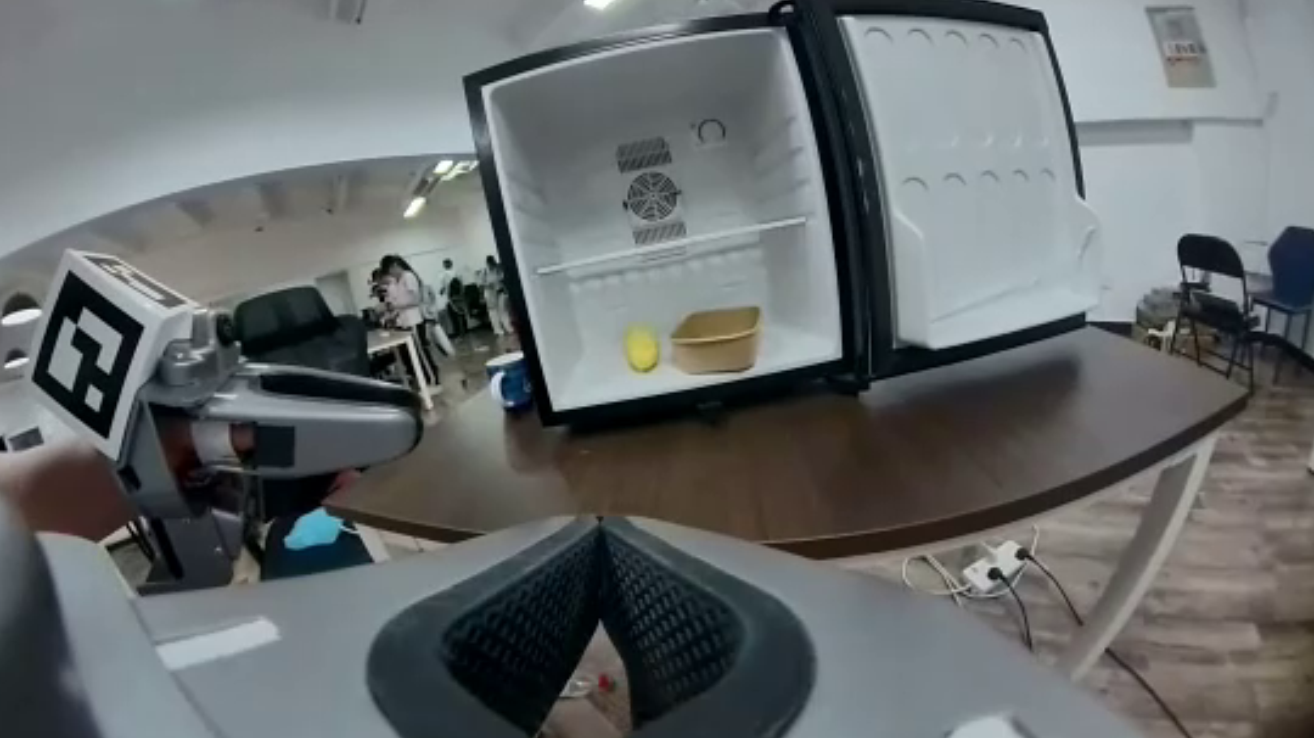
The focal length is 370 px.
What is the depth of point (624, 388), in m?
0.477
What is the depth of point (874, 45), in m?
0.303
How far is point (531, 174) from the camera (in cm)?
54.2
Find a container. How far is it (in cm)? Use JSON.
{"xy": [719, 339], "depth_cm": 43.3}
